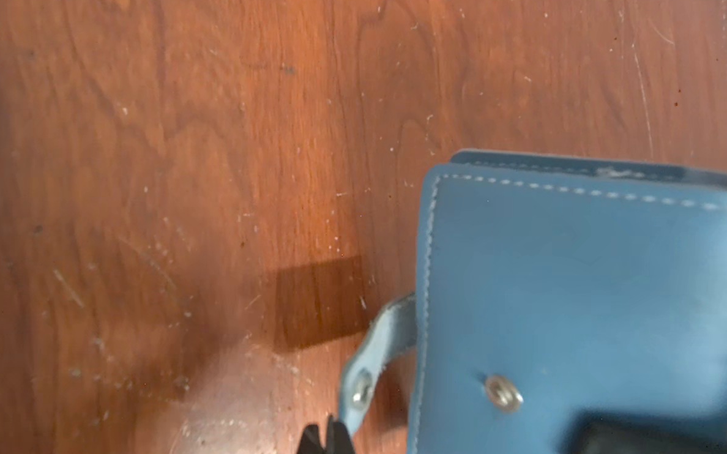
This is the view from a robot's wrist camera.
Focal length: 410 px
> Can you tell me whether the spot at (389,205) or the spot at (234,348) is closer to the camera?
the spot at (234,348)
> Could you check if the spot at (398,226) is closer to the camera than 72 millimetres?
nope
> Tell me how far into the scene the spot at (157,436) sits, measured from the camera.
108 millimetres
> How much further away from here is the spot at (680,156) than the spot at (22,3)?
230 millimetres
